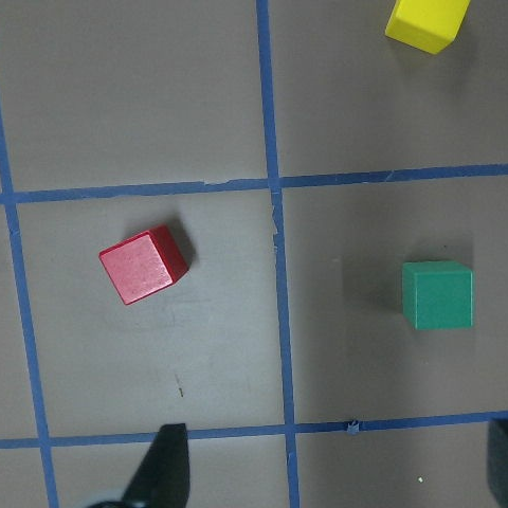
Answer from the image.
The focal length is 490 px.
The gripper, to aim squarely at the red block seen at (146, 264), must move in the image up.
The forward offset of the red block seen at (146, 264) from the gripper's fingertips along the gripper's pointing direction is 0.246 m.
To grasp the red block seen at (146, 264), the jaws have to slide left.
